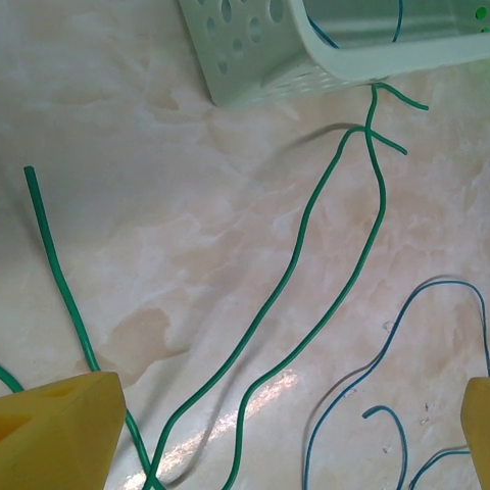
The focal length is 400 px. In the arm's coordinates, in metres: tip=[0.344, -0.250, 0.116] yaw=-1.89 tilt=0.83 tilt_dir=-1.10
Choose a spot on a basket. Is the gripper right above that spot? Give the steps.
Basket: at (259, 48)
Going straight down, the gripper lands at: (153, 345)
Gap right in the image ≈ 0.015 m
Gap up in the image ≈ 0.113 m
Image right, in the arm's axes = (cos(yaw), sin(yaw)) = (cos(-1.89), sin(-1.89)) = (-0.314, -0.949)
Image up, in the arm's axes = (-sin(yaw), cos(yaw)) = (0.949, -0.314)
Move = gap right × image right + gap up × image up = 0.015 × (-0.314, -0.949) + 0.113 × (0.949, -0.314) = (0.103, -0.050) m
Target = tip + move = (0.344, -0.250) + (0.103, -0.050) = (0.447, -0.300) m
Distance to move = √(0.103² + (-0.050)²) = 0.114 m
Lined up (within 0.02 m)? 0.114 ≥ 0.02, so no
